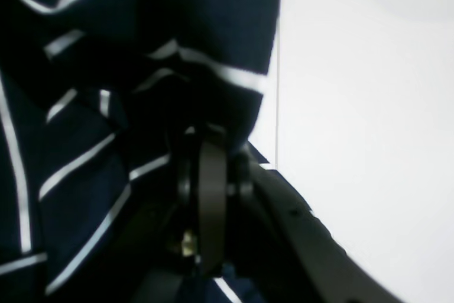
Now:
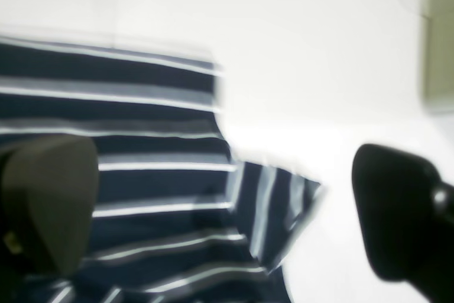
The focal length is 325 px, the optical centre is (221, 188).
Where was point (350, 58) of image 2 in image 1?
out of view
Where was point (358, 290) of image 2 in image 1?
out of view
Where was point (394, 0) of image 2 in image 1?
out of view
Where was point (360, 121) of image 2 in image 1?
out of view
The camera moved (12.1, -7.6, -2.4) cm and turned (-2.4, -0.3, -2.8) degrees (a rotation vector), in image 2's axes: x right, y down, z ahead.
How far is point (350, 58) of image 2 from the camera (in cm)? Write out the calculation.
Same point in image 1: out of view, so can't triangulate
Depth by eye ≈ 30.7 cm
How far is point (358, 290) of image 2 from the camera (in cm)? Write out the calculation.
Same point in image 1: out of view, so can't triangulate
Depth by eye ≈ 33.9 cm
